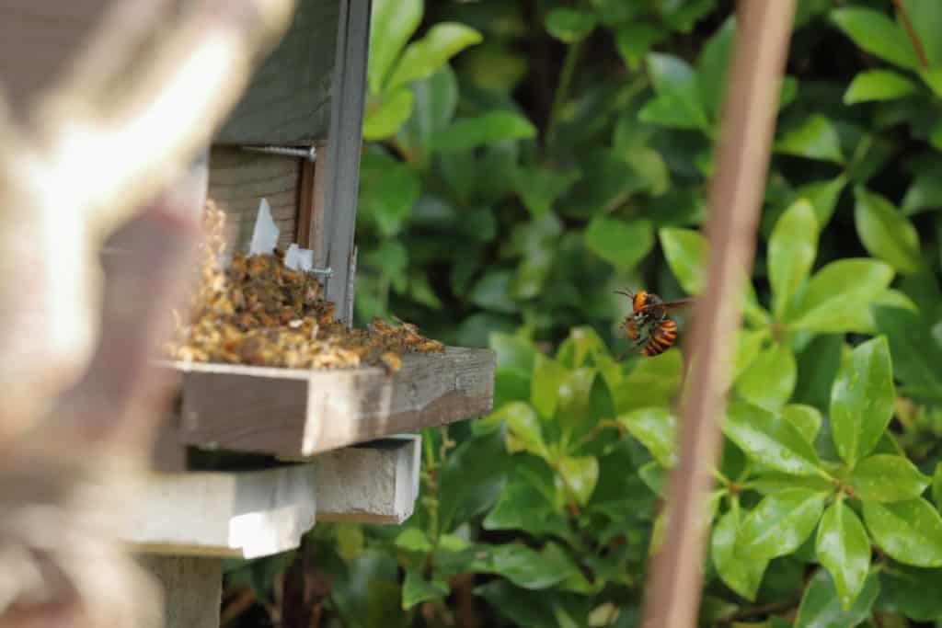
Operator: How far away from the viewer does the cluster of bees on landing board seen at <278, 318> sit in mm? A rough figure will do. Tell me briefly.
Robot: I'd say 1121 mm.
